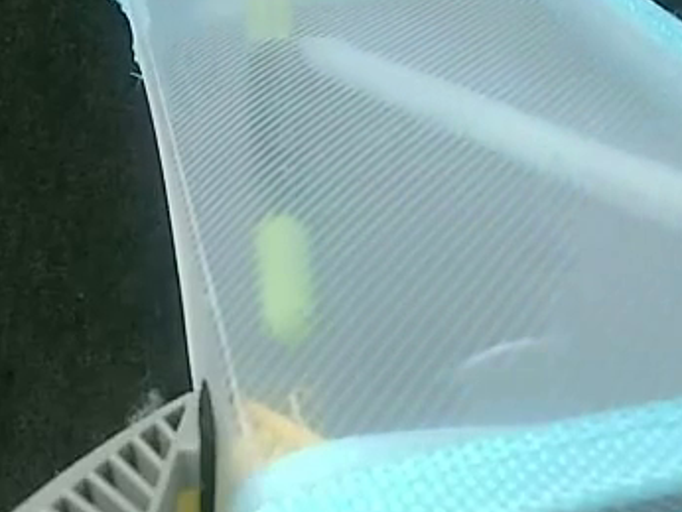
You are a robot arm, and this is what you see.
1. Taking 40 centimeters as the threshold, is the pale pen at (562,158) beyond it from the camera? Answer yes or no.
no
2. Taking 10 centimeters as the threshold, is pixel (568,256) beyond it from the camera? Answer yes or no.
yes
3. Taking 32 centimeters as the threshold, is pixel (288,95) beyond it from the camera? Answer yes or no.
no
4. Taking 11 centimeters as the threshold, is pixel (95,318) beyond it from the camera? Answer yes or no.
yes
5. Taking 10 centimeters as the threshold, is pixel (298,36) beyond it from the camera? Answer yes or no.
yes
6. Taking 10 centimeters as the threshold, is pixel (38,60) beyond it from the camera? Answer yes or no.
yes
